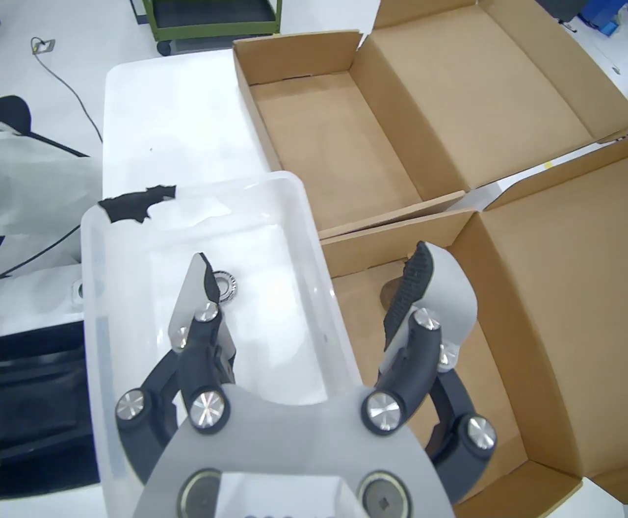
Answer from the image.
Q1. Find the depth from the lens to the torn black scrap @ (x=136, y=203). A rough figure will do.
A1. 0.20 metres.

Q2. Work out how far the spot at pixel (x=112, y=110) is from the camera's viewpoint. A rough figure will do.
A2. 0.34 metres.

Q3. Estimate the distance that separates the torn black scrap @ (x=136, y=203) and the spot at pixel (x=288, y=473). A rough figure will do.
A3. 0.23 metres.

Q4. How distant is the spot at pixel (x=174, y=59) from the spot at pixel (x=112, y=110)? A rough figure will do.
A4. 0.14 metres.

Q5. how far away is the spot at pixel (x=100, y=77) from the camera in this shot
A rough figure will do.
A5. 1.03 metres.

